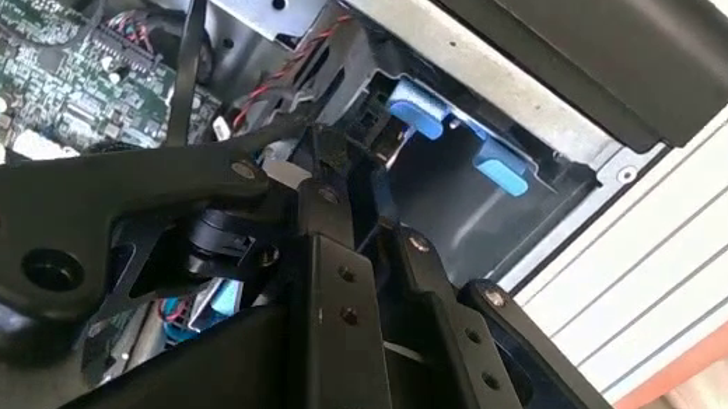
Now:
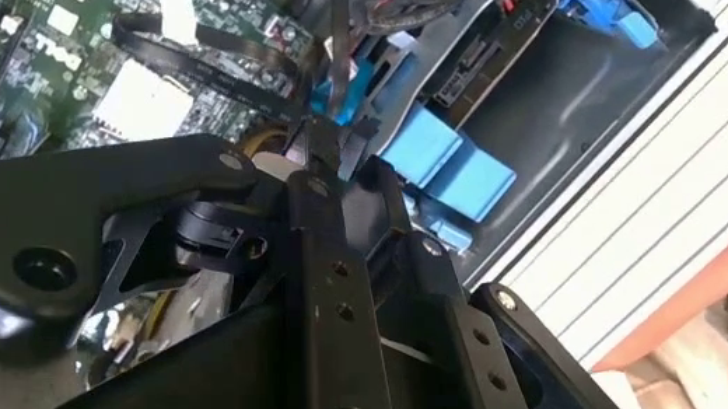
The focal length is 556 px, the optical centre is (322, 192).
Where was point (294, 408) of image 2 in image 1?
on the gripper
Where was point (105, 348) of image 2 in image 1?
hidden
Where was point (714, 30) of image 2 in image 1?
[598, 184]
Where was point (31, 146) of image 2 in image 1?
out of view
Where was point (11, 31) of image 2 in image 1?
out of view
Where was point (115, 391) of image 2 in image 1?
on the gripper
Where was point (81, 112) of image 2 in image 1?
out of view
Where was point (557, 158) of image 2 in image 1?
hidden
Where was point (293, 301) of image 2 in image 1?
on the gripper
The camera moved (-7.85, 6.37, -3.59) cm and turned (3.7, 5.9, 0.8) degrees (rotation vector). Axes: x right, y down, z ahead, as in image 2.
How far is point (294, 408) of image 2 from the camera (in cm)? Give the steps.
Same point in image 1: it moves with the camera, so can't triangulate
Depth ≈ 6.7 cm
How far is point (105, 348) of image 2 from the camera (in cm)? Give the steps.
Same point in image 1: hidden, so can't triangulate
Depth ≈ 38.8 cm
